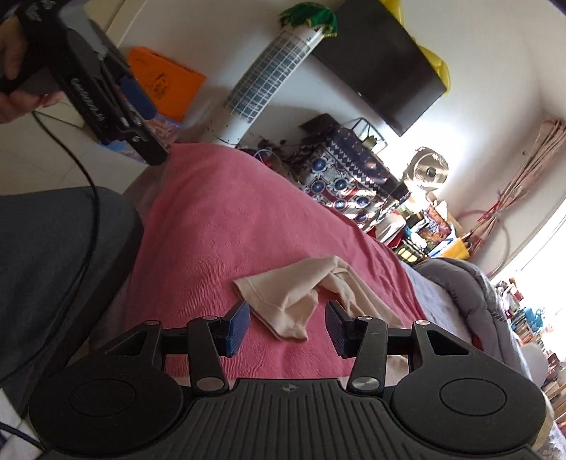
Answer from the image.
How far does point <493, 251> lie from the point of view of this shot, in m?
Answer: 2.005 metres
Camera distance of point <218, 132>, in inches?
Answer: 44.2 inches
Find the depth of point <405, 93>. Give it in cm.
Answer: 130.9 centimetres
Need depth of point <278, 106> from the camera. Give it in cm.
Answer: 133.4 centimetres
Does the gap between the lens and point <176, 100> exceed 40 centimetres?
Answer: yes
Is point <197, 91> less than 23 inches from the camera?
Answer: no
